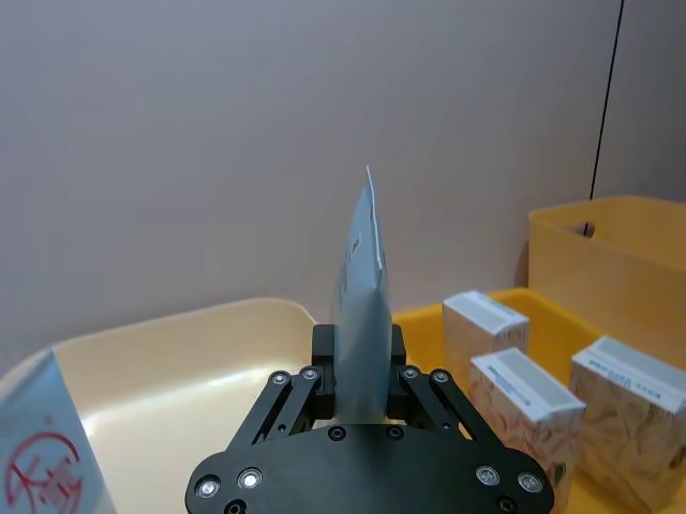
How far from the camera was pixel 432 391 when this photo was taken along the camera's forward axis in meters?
0.16

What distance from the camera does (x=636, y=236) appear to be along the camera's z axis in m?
0.58

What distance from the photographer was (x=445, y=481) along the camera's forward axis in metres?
0.12

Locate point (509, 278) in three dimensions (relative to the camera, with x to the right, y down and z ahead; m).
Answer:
(0.226, 0.027, 0.567)

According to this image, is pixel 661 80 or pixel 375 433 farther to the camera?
pixel 661 80

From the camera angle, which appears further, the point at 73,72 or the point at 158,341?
the point at 158,341

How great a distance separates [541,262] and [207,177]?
0.39m

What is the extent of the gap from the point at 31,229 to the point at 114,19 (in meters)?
0.18

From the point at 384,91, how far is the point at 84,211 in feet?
0.96

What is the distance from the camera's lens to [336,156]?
1.359 ft

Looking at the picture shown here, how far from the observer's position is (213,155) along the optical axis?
371 mm

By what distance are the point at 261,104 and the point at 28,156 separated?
0.19 meters

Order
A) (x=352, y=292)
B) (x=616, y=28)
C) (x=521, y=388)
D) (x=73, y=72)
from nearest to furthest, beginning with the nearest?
(x=352, y=292)
(x=521, y=388)
(x=73, y=72)
(x=616, y=28)

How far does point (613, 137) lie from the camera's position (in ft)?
1.82

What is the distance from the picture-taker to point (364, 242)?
0.15 m

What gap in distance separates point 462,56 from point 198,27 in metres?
0.26

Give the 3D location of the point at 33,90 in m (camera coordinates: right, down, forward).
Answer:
(-0.228, -0.125, 0.309)

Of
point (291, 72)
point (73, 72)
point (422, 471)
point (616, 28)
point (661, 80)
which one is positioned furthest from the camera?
point (661, 80)

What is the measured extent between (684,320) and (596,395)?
0.566ft

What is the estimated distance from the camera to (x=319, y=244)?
0.44 m

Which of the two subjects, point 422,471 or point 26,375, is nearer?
point 422,471

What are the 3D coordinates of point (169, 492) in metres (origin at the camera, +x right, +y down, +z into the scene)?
(-0.128, 0.173, 0.310)

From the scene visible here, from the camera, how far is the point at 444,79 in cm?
43.2
